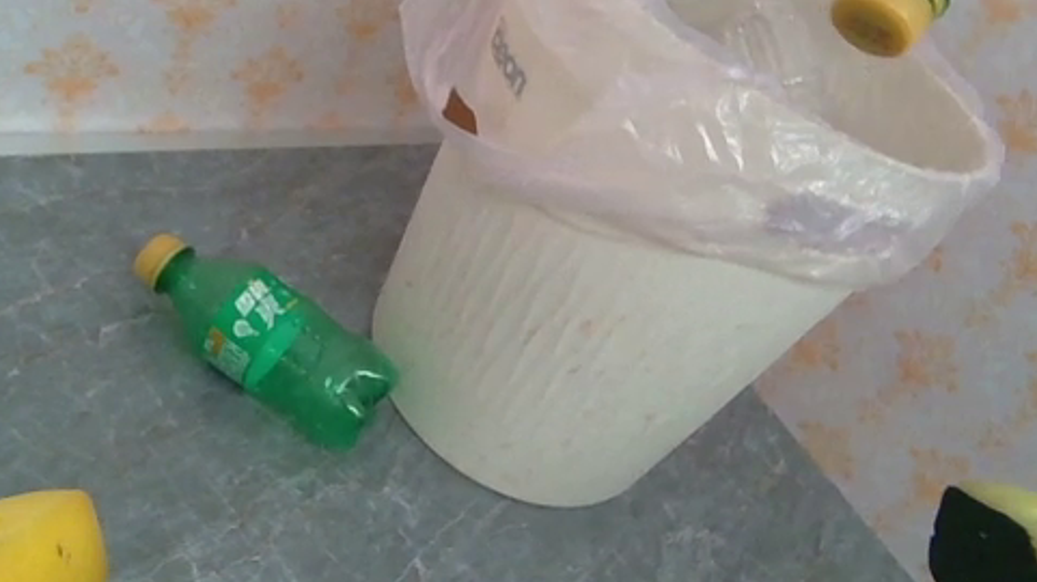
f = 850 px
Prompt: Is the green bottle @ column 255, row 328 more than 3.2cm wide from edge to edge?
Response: Yes.

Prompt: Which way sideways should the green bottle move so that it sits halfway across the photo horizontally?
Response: Right.

